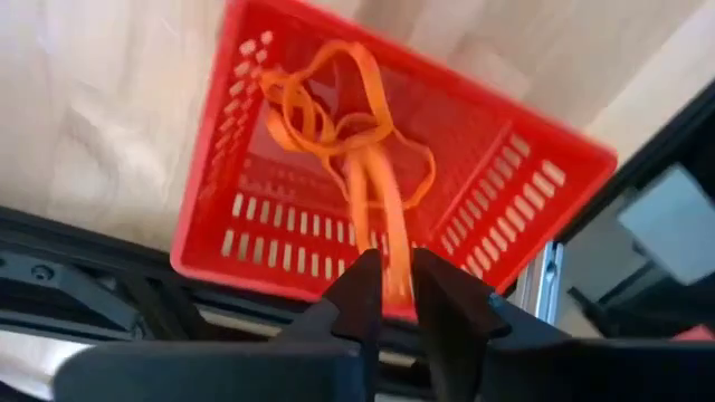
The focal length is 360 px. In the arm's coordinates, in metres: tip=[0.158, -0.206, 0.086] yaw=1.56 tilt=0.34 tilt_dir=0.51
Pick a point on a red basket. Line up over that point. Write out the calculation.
Red basket: at (264, 240)
Spot straight below the gripper: (351, 140)
Offset right in the image: about -0.048 m
Offset up in the image: about -0.039 m
Image right, in the arm's axes = (cos(yaw), sin(yaw)) = (cos(1.56), sin(1.56)) = (0.011, 1.000)
Image up, in the arm's axes = (-sin(yaw), cos(yaw)) = (-1.000, 0.011)
Move = offset right * image right + offset up * image up = -0.048 * (0.011, 1.000) + (-0.039) * (-1.000, 0.011) = (0.038, -0.048) m
Goal = tip + move = (0.158, -0.206) + (0.038, -0.048) = (0.196, -0.254) m
Length of the move = sqrt(0.038^2 + (-0.048)^2) = 0.061 m
Already lined up (within 0.02 m)? 0.061 >= 0.02, so no
